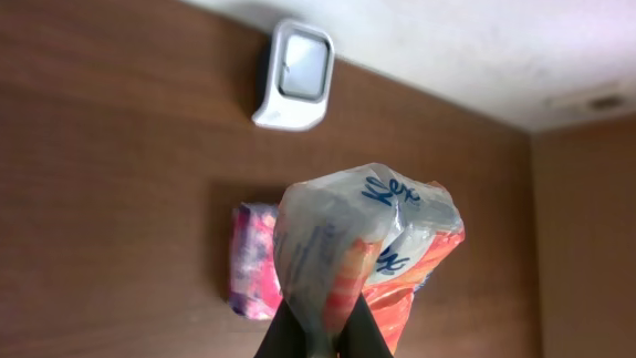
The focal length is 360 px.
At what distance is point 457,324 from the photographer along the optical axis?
0.711 metres

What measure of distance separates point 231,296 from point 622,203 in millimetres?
880

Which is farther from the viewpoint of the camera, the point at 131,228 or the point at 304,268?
the point at 131,228

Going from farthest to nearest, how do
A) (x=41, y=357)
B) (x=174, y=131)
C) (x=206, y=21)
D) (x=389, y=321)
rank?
(x=206, y=21) → (x=174, y=131) → (x=41, y=357) → (x=389, y=321)

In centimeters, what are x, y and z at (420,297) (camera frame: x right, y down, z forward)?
(19.0, 21.8, 65.6)

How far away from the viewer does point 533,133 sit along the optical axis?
96.3 cm

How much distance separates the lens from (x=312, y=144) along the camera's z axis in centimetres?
54.8

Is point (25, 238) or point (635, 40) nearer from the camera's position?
point (25, 238)

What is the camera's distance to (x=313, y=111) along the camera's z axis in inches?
18.91

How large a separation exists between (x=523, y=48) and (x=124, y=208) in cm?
60.2

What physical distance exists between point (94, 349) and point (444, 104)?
0.711 metres

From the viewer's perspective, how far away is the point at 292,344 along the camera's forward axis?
0.068 m

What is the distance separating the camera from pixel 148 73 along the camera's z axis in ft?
1.390

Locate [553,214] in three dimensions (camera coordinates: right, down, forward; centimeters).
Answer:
(61.3, 9.2, 91.2)

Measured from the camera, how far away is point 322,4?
0.460 meters

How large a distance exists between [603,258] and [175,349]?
3.043ft

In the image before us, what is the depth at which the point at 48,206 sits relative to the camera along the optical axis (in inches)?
14.10

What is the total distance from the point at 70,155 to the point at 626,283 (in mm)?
1065

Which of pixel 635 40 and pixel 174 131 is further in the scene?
pixel 635 40

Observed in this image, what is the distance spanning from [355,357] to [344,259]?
0.019 metres

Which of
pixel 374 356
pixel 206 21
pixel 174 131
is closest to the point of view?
pixel 374 356

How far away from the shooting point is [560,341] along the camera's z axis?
883mm

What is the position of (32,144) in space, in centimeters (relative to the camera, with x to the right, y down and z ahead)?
(-28.0, -3.4, 35.5)
